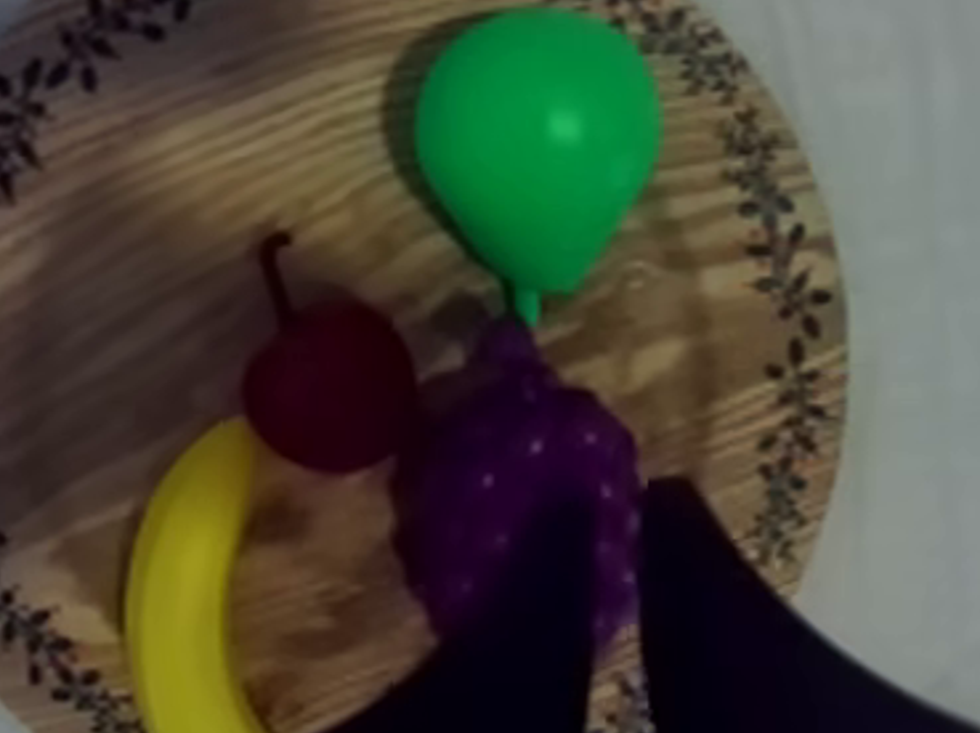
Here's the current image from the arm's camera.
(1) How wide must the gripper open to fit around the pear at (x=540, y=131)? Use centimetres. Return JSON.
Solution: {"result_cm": 7.1}
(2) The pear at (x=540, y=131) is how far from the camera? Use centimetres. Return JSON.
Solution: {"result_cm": 27.5}
